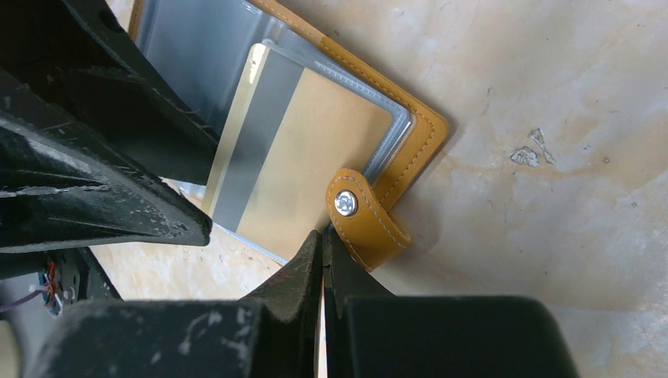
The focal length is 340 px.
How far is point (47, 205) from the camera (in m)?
0.123
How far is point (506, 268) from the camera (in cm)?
11.4
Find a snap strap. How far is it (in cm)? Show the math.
Pixel: (364, 221)
Edge pixels: (331, 180), (389, 258)
Span in the image = sqrt((389 - 331)^2 + (258 - 180)^2) = 97 px
True span: about 3.6 cm
Depth = focal length * true span / span in the image = 340 * 3.6 / 97 = 12.6 cm
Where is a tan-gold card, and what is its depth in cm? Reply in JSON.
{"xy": [295, 157], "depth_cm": 13.8}
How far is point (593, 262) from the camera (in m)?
0.099
